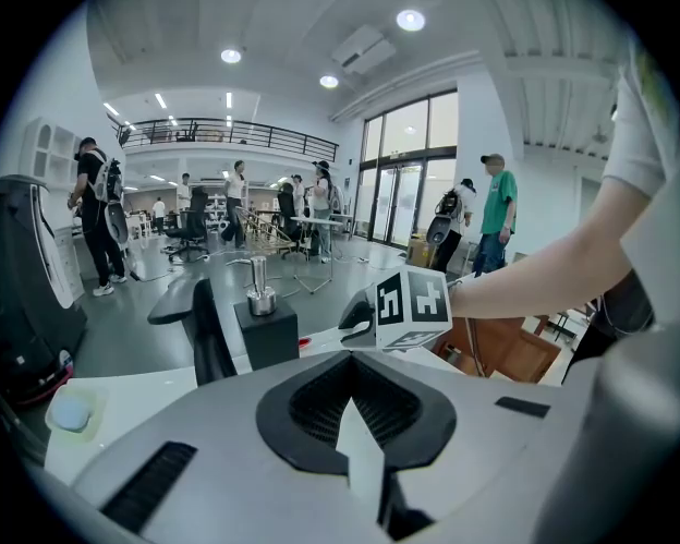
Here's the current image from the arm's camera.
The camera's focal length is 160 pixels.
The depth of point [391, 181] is 405 centimetres.
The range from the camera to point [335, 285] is 174 centimetres.
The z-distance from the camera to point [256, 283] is 16 centimetres.
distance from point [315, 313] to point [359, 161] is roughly 511 centimetres
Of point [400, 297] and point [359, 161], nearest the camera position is point [400, 297].
